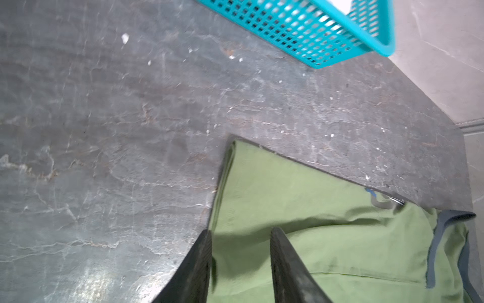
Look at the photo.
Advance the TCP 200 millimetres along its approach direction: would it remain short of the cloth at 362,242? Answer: nope
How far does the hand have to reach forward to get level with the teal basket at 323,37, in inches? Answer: 8.9 inches
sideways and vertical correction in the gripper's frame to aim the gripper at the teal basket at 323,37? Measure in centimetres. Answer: right 12.3 centimetres / up 10.9 centimetres
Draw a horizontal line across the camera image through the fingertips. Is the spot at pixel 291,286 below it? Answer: yep
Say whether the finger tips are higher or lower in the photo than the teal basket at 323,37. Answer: lower
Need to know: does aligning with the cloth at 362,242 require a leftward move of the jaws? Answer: nope
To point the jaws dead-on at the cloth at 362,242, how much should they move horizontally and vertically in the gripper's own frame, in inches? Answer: right 8.4 inches / down 7.3 inches
